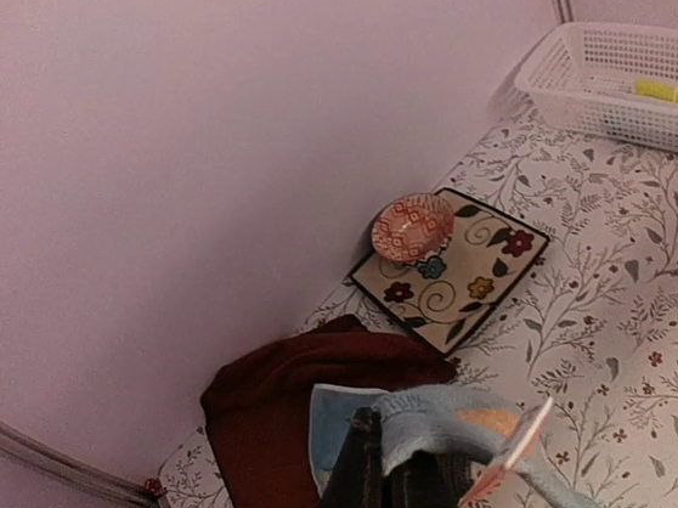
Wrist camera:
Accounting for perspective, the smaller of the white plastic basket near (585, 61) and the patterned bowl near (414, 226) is the patterned bowl.
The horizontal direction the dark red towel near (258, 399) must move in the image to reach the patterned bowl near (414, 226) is right.
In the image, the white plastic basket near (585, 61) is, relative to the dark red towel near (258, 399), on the right.
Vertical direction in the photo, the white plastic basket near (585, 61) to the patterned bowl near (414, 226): down.
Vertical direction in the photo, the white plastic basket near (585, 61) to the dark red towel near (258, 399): down.
